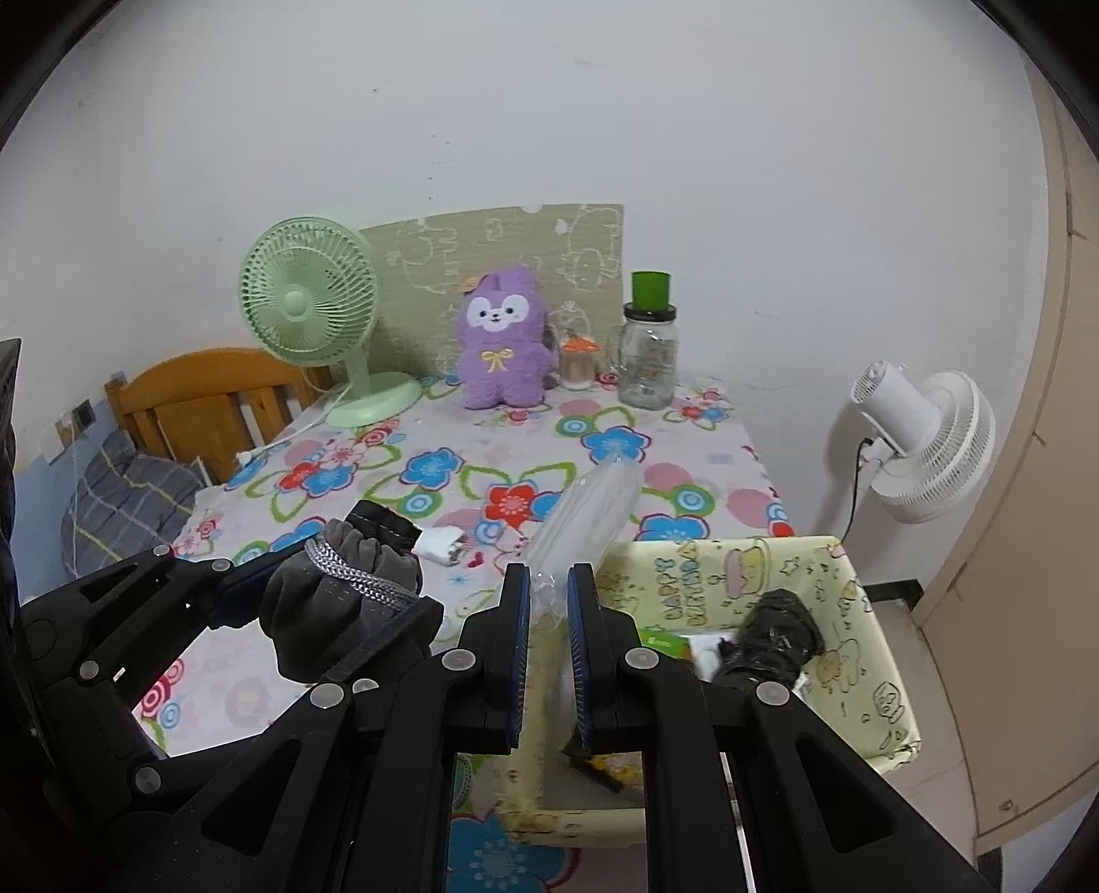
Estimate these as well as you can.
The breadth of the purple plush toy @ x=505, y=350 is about 12.7 centimetres.
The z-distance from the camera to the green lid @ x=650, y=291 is 49.9 centimetres.
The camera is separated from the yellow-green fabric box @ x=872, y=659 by 15.8 centimetres.
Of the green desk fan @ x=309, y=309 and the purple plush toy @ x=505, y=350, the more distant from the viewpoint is the purple plush toy.
